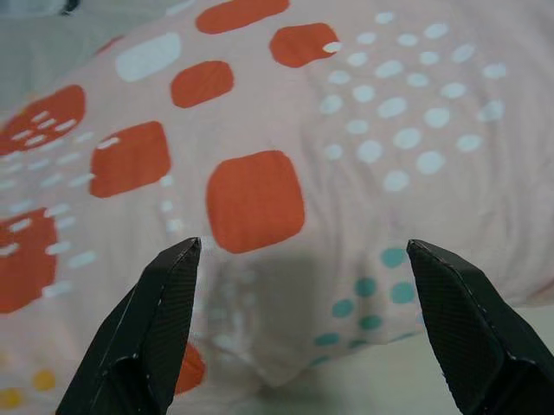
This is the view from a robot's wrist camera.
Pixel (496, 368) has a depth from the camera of 7 cm.
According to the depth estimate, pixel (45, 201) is 22 cm from the camera.
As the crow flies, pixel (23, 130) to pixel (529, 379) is 32 cm.
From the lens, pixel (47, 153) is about 24 cm away.
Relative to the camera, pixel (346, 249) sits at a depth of 19 cm.
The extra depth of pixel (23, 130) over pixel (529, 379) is 20 cm.
